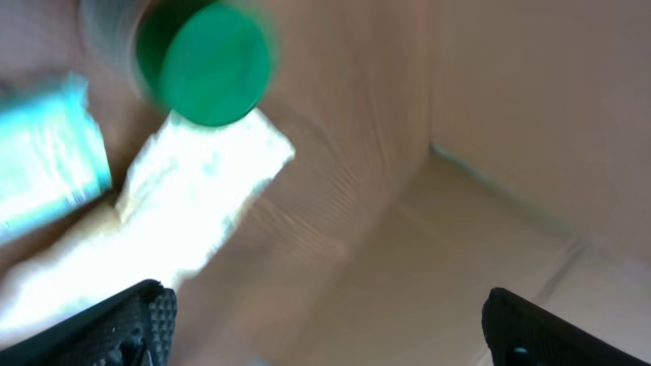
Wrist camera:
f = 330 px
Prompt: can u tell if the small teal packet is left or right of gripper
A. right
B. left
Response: B

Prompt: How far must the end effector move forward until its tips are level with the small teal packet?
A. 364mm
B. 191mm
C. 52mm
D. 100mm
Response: D

